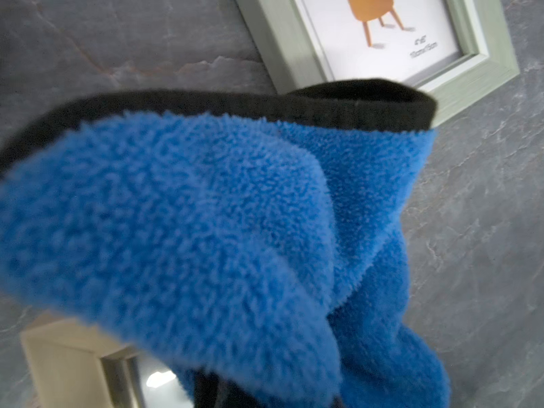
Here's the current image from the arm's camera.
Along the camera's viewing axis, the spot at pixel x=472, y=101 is 16 cm out.
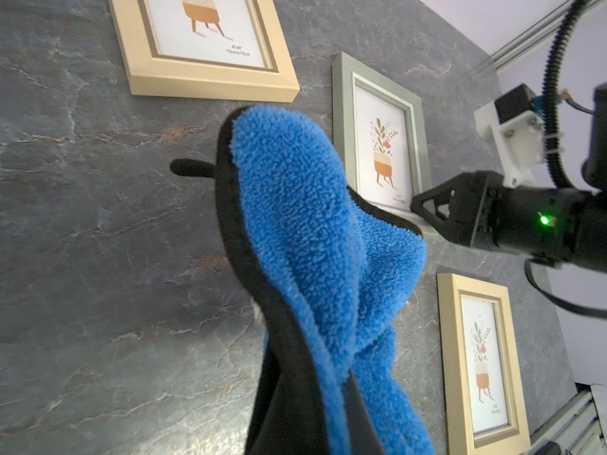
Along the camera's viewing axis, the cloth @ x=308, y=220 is 7 cm out.
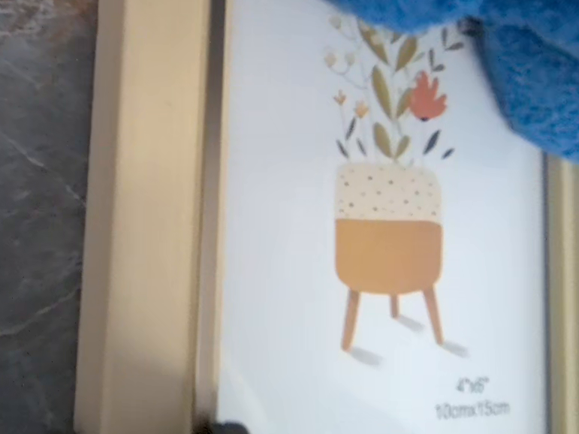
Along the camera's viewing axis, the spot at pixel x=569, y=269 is 16 cm out.
